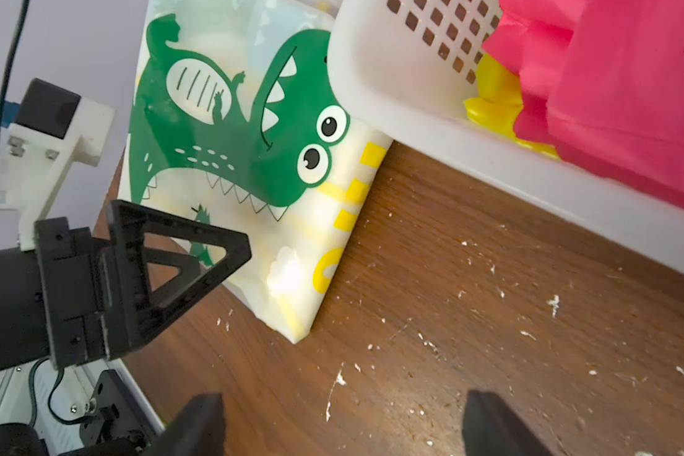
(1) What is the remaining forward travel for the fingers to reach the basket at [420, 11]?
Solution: ~16.0 cm
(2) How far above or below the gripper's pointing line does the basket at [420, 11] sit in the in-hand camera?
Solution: 6.6 cm up
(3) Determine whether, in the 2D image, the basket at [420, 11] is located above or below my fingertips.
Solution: above
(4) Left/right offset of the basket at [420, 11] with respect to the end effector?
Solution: 4.5 cm to the right
